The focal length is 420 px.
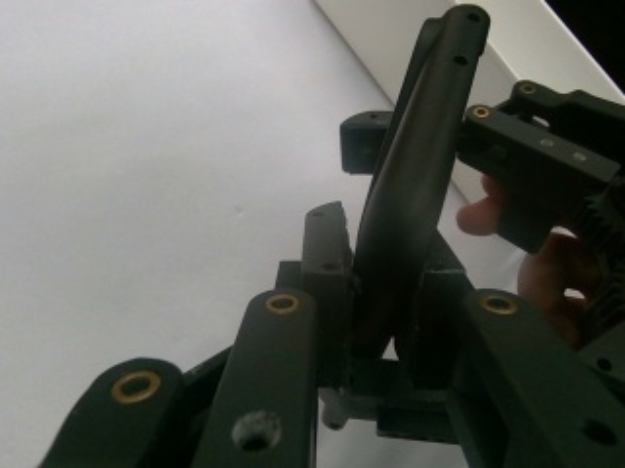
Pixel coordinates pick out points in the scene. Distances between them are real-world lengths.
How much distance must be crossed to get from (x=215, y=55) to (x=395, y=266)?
25.8 centimetres

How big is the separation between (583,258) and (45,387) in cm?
23.0

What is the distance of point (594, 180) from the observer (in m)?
0.126

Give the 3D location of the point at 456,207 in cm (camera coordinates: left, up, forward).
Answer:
(-10.8, 2.0, 31.8)

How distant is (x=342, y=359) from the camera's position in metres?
0.081

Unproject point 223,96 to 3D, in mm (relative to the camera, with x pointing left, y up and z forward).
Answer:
(59, 91, 280)

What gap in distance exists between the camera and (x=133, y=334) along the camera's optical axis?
0.206 metres

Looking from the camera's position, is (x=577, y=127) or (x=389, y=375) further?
(x=577, y=127)

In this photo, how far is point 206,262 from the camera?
233 millimetres

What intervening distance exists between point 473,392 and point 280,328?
3.5cm

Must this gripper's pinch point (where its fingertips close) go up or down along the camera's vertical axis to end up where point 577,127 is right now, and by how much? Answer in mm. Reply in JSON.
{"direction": "up", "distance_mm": 50}

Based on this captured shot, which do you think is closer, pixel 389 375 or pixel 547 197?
pixel 389 375

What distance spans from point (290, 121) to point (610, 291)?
224 millimetres

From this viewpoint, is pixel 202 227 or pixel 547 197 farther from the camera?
pixel 202 227

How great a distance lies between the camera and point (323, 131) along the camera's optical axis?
0.301 metres

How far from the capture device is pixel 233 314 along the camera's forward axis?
228 millimetres

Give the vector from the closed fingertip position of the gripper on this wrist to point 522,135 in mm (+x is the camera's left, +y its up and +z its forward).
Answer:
(-54, 38, 20)

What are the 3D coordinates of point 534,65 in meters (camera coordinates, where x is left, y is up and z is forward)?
(-0.167, 0.127, 0.314)

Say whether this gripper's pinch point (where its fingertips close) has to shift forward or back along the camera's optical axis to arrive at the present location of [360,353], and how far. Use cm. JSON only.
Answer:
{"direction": "back", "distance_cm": 1.9}

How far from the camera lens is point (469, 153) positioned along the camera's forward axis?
146mm

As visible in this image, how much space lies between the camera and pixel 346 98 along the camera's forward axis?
0.322 metres

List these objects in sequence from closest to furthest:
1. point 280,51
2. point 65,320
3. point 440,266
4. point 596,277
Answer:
point 440,266
point 596,277
point 65,320
point 280,51

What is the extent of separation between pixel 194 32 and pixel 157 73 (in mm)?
48

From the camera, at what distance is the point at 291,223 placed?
0.263 meters

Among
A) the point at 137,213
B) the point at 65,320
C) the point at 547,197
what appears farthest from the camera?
the point at 137,213

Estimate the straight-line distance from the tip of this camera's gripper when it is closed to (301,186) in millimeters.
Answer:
169
